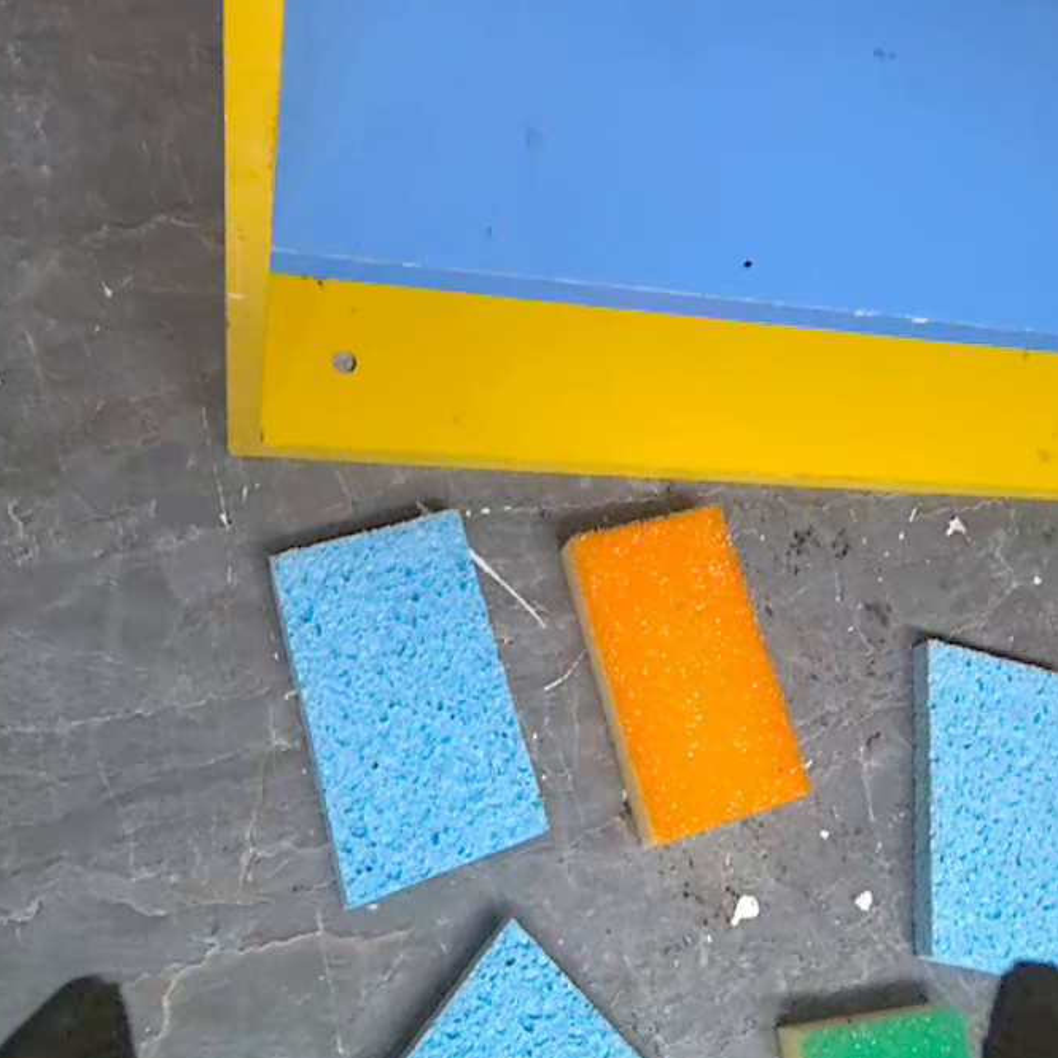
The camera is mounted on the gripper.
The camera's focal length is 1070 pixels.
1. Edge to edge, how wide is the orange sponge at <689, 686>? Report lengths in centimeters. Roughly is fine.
My estimate is 7 centimeters.
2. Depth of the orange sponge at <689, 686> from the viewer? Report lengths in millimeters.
Roughly 417 millimeters from the viewpoint.
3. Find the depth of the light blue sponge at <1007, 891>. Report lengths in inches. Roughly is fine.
Roughly 17 inches from the viewpoint.
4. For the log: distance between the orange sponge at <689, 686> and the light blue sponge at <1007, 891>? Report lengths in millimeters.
My estimate is 153 millimeters.
